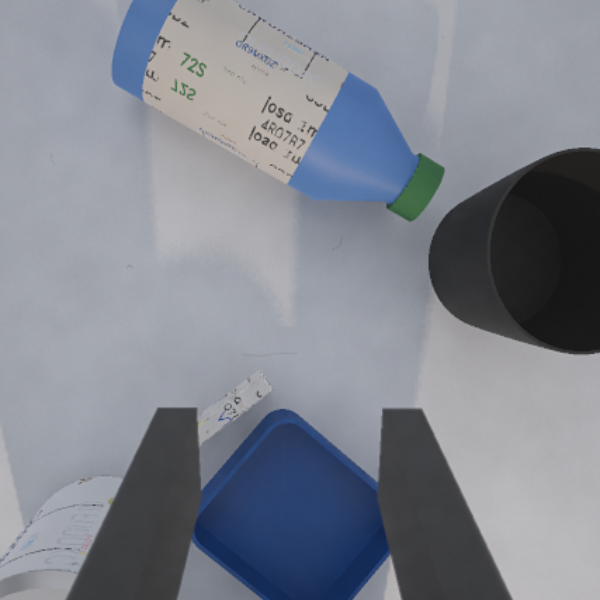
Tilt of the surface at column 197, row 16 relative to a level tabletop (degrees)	12°
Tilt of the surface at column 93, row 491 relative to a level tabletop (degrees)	90°
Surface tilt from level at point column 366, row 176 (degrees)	44°
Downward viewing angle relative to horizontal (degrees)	82°
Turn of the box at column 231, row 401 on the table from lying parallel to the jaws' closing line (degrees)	36°
